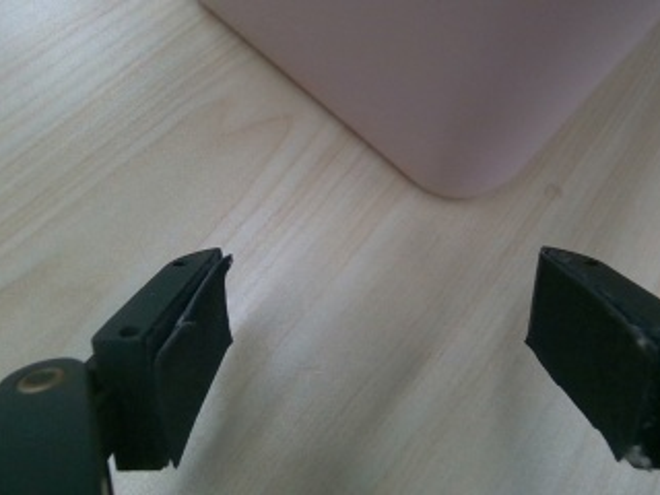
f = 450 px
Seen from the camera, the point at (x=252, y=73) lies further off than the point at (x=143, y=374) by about 0.093 meters.
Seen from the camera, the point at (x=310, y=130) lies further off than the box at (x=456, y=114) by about 0.040 meters.
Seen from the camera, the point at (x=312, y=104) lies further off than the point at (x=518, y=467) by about 0.036 meters.
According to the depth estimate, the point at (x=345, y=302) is 0.132 meters from the camera.
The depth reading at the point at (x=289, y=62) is 0.149 meters.
